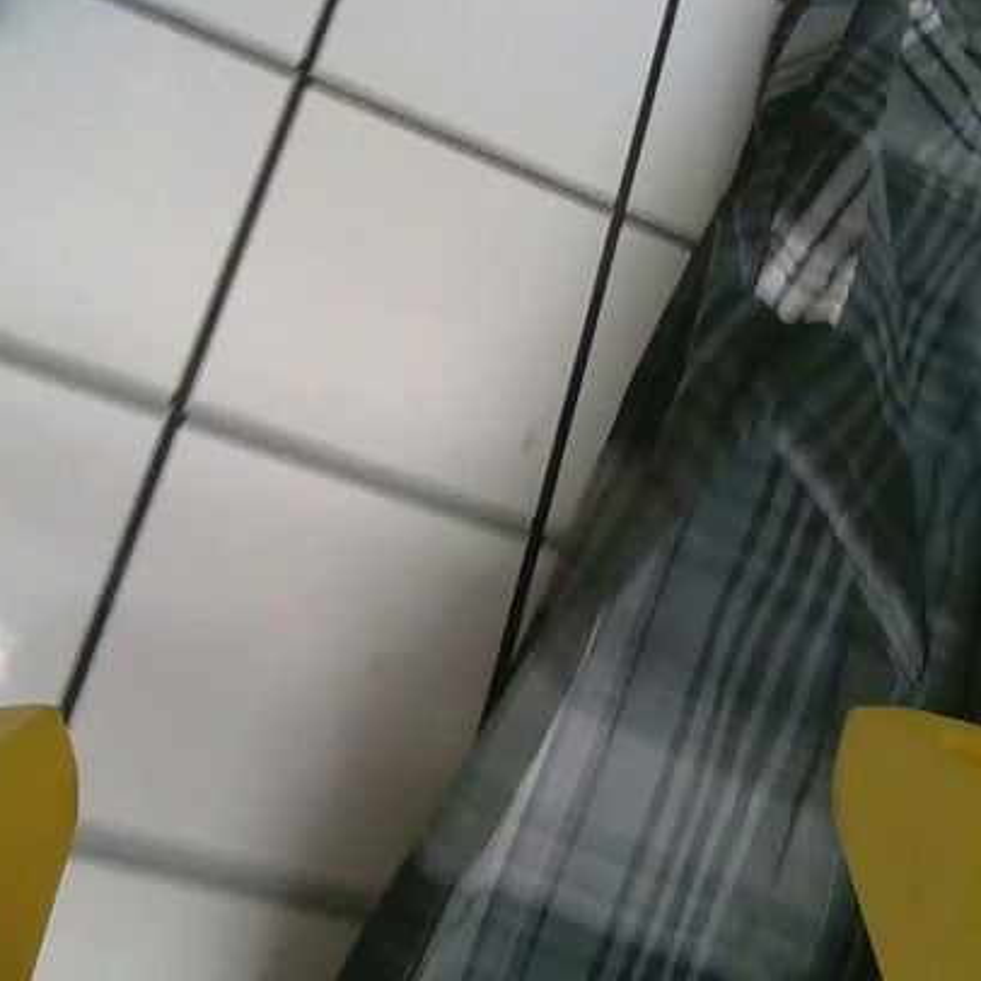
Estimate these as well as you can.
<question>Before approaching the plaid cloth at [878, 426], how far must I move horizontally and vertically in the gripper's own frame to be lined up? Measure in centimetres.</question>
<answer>right: 11.7 cm and down: 4.7 cm</answer>
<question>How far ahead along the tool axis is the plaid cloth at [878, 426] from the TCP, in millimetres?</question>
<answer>160 mm</answer>
